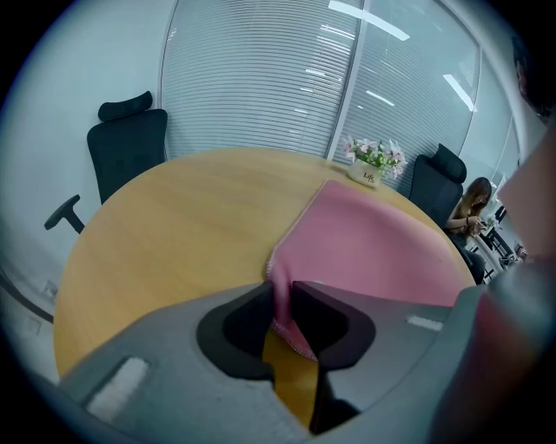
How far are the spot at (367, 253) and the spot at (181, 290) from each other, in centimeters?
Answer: 22.4 centimeters
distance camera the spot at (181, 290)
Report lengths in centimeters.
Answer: 9.5 centimeters
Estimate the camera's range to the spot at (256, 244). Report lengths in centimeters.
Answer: 15.3 centimeters
